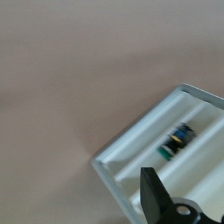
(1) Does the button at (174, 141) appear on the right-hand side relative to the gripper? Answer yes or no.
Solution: yes
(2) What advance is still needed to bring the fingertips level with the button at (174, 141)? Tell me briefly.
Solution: Along the tool axis, the button at (174, 141) sits beyond the tool tip by 34.4 cm.
